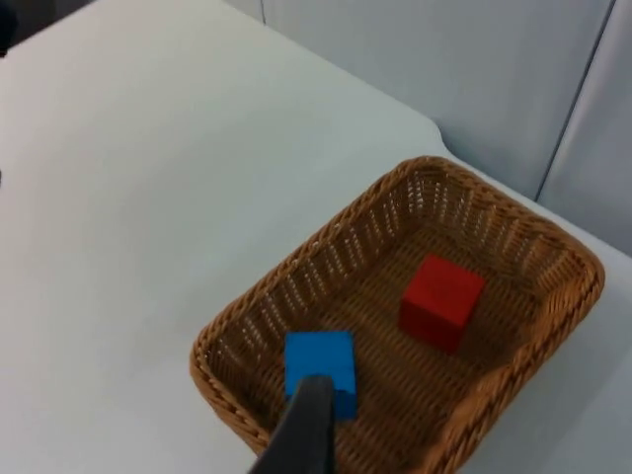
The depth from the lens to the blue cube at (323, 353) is 438mm.
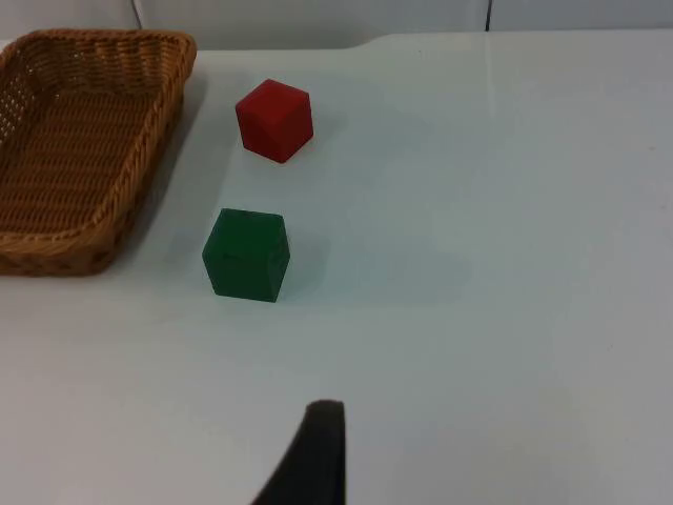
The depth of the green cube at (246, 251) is 463mm.
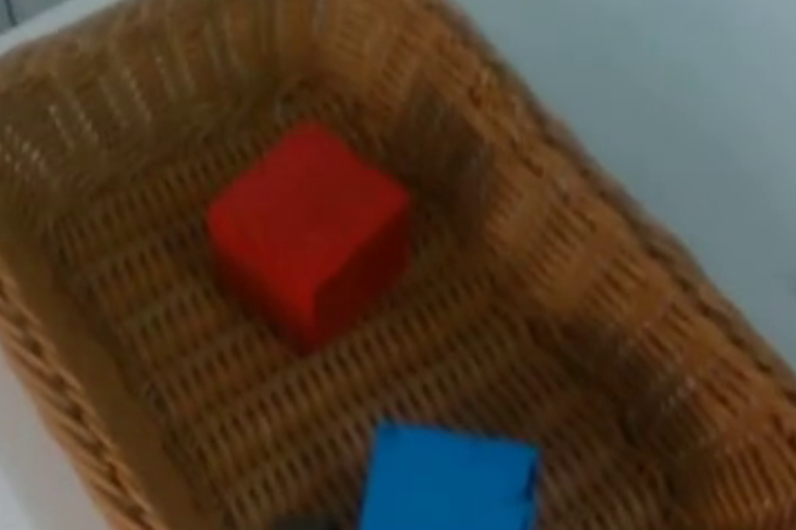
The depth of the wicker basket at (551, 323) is 482mm.
